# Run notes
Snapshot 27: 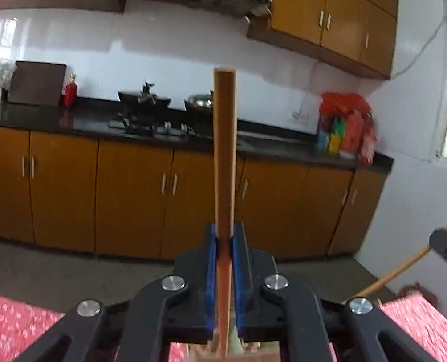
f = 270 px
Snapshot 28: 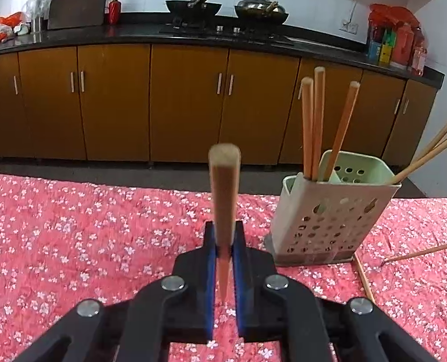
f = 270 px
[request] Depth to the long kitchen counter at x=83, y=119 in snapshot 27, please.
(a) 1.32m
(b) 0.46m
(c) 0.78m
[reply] (a)
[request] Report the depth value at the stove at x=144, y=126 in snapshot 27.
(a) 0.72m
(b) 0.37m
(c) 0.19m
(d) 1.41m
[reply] (d)
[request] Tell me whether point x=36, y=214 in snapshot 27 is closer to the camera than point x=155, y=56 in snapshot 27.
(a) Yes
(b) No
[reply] (a)
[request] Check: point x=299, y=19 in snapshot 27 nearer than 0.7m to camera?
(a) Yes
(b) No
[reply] (b)
